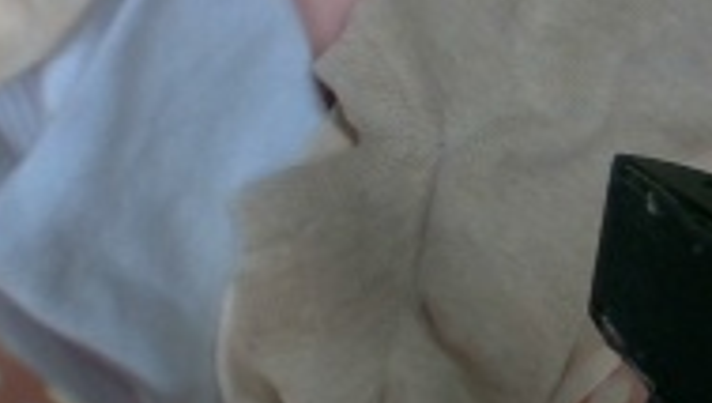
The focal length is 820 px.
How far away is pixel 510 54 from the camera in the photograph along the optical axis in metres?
0.162

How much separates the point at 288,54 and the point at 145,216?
0.044 m

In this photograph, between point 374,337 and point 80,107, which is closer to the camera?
point 80,107

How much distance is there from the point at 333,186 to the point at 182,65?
0.038 meters

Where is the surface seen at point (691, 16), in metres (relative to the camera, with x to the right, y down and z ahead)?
(0.062, -0.035, 0.163)

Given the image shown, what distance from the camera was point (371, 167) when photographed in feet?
0.539

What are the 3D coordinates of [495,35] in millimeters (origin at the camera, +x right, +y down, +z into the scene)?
(26, -32, 162)

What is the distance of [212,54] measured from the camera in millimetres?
157

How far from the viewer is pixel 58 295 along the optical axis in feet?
0.470

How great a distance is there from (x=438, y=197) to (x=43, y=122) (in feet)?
0.251

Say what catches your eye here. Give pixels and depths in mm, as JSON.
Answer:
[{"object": "pale blue-white ribbed cloth", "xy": [148, 163], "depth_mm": 152}, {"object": "beige knitted sock", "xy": [551, 73], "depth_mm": 163}]

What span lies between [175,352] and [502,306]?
0.064 metres

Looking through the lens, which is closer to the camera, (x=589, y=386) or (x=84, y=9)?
(x=84, y=9)

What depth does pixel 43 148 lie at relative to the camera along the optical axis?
5.38 inches

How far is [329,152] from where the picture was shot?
0.167 m

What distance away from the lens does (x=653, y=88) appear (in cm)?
16.5

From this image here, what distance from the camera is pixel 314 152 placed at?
6.65 inches
